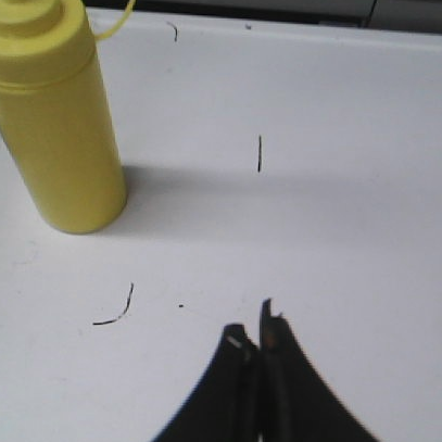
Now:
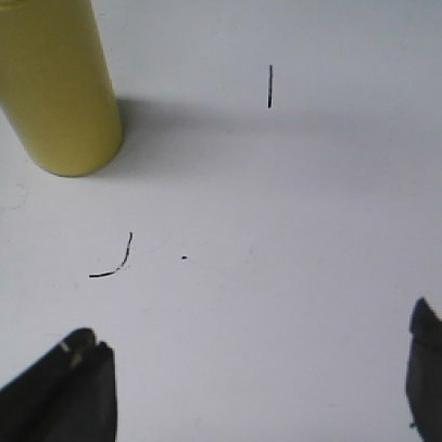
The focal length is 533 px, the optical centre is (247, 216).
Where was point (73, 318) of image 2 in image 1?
[77, 362]
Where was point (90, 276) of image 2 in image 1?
[94, 324]
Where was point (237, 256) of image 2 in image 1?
[229, 305]
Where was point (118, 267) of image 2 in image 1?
[120, 315]
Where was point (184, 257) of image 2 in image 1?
[180, 306]
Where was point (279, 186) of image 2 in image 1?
[268, 241]
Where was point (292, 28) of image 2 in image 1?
[279, 103]
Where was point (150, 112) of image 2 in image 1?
[151, 176]
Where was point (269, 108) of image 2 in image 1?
[259, 172]
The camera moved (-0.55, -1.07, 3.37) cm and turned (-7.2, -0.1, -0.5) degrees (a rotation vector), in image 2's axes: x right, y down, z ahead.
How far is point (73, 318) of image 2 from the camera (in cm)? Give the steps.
Same point in image 1: (77, 362)
Lens distortion: small
Corrected for the turn = (77, 362) rotated by (7.2, 0.1, 0.5) degrees = (81, 291)
Disparity in y = 291 - 318 = -27 px
Pixels from centre = 291 - 216 = 75 px
Depth = (focal length × move down - pixels from centre × move ahead) / disparity = (533 × (-1.07) - 75 × 3.37) / (-27) = (-570.31 - 252.75) / (-27) = -823.06 / (-27) = 30.5 cm
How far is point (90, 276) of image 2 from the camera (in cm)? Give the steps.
Same point in image 1: (94, 324)
Lens distortion: small
Corrected for the turn = (94, 324) rotated by (7.2, 0.1, 0.5) degrees = (97, 254)
Disparity in y = 254 - 276 = -22 px
Pixels from centre = 254 - 216 = 38 px
Depth = (focal length × move down - pixels from centre × move ahead) / disparity = (533 × (-1.07) - 38 × 3.37) / (-22) = (-570.31 - 128.06) / (-22) = -698.37 / (-22) = 31.7 cm
